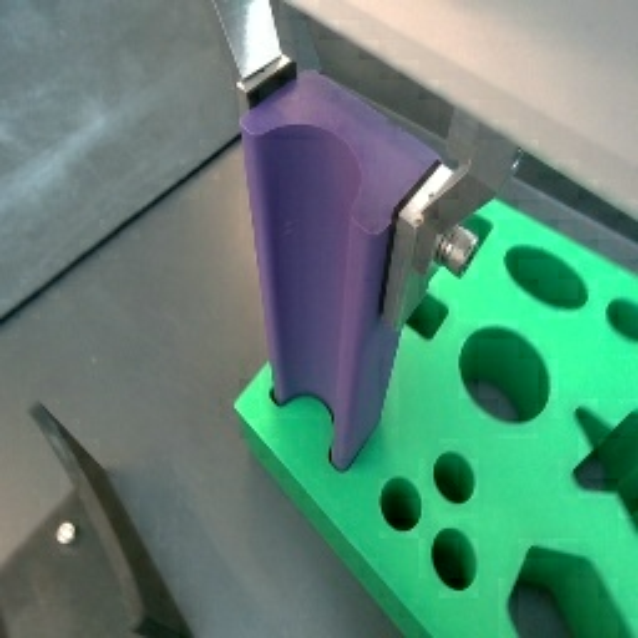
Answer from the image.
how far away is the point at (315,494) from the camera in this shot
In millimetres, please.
Roughly 212 mm.

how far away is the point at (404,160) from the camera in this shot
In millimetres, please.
Roughly 112 mm.

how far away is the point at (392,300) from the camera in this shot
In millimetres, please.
Roughly 123 mm.

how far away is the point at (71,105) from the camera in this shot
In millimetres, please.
Roughly 384 mm.

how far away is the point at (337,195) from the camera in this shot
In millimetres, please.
Roughly 129 mm.

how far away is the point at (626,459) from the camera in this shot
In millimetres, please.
Roughly 228 mm.

